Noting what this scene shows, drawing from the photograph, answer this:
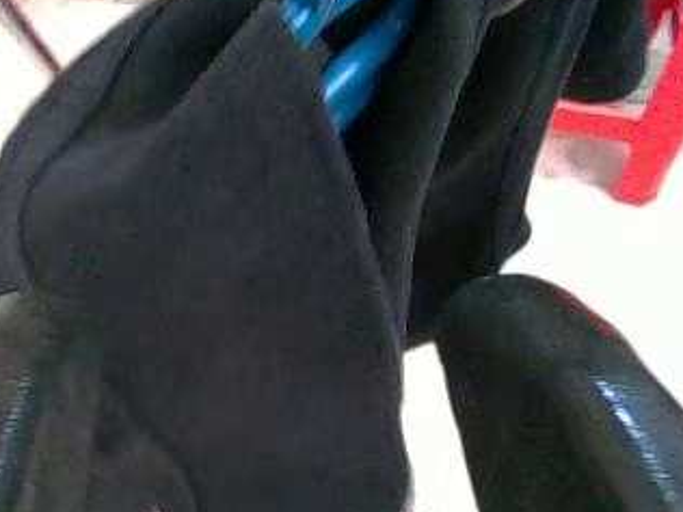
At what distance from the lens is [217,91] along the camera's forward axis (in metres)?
0.11

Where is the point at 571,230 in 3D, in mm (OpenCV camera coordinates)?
(267, -29, 1086)

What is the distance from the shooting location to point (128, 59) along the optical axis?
150mm

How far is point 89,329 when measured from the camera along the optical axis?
8.8 cm

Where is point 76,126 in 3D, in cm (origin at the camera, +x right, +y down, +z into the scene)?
(-4.7, -2.3, 15.0)

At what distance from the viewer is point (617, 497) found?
0.07 metres

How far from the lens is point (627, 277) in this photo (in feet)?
3.50

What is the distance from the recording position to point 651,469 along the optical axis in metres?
0.07

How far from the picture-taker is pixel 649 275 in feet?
3.53

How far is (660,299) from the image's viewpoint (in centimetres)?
106.0

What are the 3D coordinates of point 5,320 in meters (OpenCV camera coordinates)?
(-0.032, 0.006, 0.080)

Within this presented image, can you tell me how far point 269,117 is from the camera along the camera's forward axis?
11.3cm
